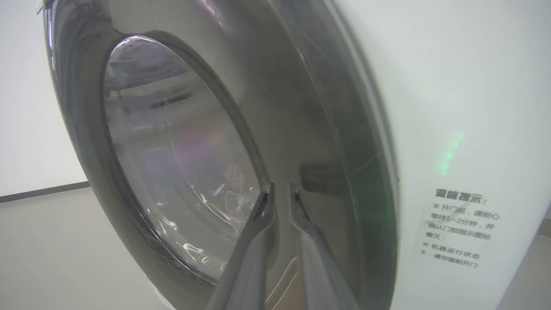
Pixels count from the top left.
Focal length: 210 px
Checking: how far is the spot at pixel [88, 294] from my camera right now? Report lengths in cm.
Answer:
In camera coordinates, the spot at pixel [88, 294] has a depth of 68.1 centimetres.
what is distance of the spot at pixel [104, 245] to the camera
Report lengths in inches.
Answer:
Measured from the camera, the spot at pixel [104, 245] is 34.9 inches away.
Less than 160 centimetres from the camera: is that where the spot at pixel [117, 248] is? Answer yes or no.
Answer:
Yes
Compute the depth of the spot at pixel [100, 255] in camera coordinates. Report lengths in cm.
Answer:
Measured from the camera, the spot at pixel [100, 255] is 83.7 centimetres away.
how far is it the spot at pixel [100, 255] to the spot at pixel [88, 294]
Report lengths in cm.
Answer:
The real-world distance between the spot at pixel [100, 255] and the spot at pixel [88, 294] is approximately 19.2 centimetres.
